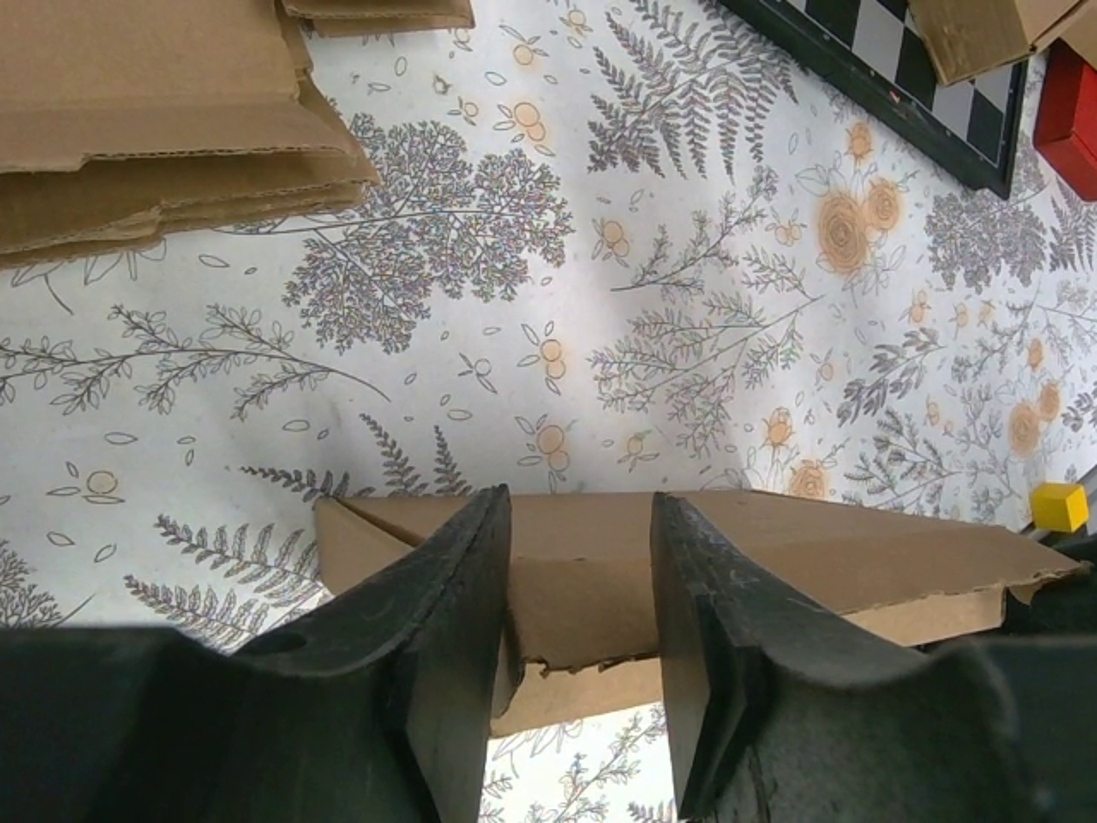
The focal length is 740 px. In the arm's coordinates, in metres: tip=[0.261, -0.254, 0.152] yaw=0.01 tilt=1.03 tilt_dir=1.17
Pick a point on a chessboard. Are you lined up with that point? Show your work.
Chessboard: pixel (849, 38)
Going straight down, the gripper lands at: (378, 480)
Offset right in the picture ~ 0.229 m
Offset up in the picture ~ 0.222 m
Picture right, in the arm's axes = (cos(yaw), sin(yaw)) = (cos(0.01), sin(0.01)) = (1.000, 0.010)
Picture up, in the arm's axes = (-sin(yaw), cos(yaw)) = (-0.010, 1.000)
Move = offset right * picture right + offset up * picture up = 0.229 * (1.000, 0.010) + 0.222 * (-0.010, 1.000) = (0.227, 0.224) m
Goal = tip + move = (0.261, -0.254) + (0.227, 0.224) = (0.488, -0.030) m
Length of the move = sqrt(0.227**2 + 0.224**2) = 0.319 m
Lined up (within 0.02 m)? 0.319 >= 0.02, so no
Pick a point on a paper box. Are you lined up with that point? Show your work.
Paper box: pixel (88, 127)
Going straight down, the gripper lands at: (378, 480)
Offset right in the picture ~ -0.087 m
Offset up in the picture ~ 0.086 m
Picture right, in the arm's axes = (cos(yaw), sin(yaw)) = (cos(0.01), sin(0.01)) = (1.000, 0.010)
Picture up, in the arm's axes = (-sin(yaw), cos(yaw)) = (-0.010, 1.000)
Move = offset right * picture right + offset up * picture up = -0.087 * (1.000, 0.010) + 0.086 * (-0.010, 1.000) = (-0.088, 0.085) m
Goal = tip + move = (0.261, -0.254) + (-0.088, 0.085) = (0.173, -0.169) m
Length of the move = sqrt((-0.088)**2 + 0.085**2) = 0.122 m
Lined up (within 0.02 m)? 0.122 >= 0.02, so no
